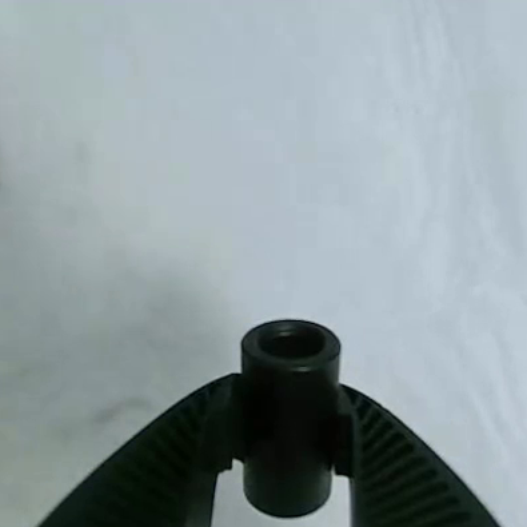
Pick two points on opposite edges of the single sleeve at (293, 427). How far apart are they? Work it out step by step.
Physical span: about 4.4 cm
Endpoints: (293, 320), (293, 516)
Apparent span = 516 - 320 = 196 px
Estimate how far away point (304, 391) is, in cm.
12.1
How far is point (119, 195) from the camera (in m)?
0.19
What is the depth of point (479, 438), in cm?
17.8
